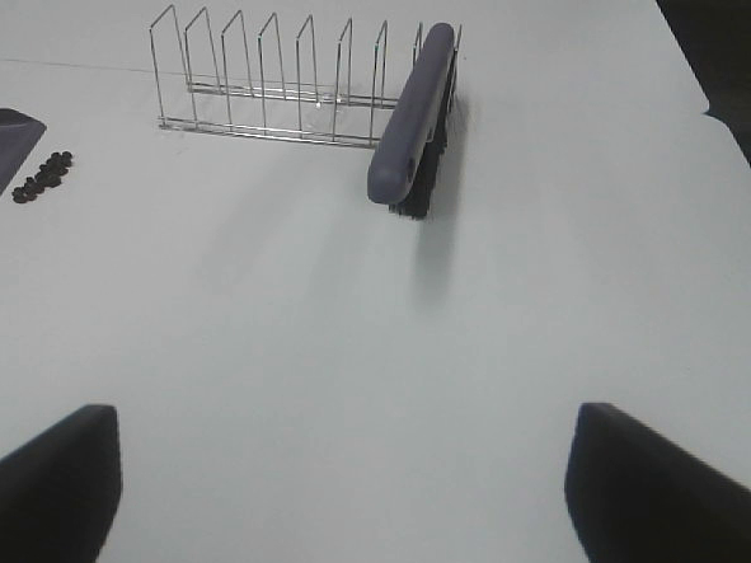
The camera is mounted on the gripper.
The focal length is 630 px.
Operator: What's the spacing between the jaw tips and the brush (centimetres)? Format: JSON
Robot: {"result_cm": 36.4}
